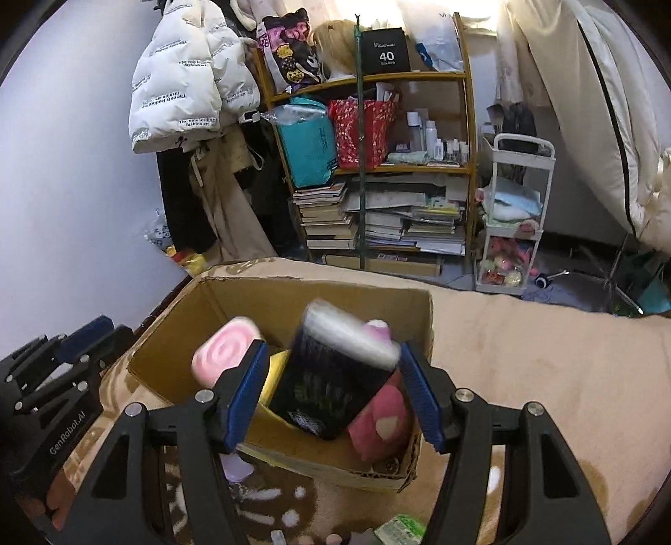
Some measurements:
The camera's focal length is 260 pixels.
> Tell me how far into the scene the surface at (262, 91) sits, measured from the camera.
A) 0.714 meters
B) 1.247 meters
A)
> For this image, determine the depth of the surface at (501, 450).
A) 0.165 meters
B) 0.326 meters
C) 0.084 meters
A)
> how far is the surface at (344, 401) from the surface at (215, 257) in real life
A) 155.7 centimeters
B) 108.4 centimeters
B)
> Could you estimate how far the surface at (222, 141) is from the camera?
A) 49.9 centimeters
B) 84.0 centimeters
B)
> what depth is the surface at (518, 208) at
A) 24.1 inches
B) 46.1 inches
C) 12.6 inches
A)
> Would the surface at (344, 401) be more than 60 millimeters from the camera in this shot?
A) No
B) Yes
B)
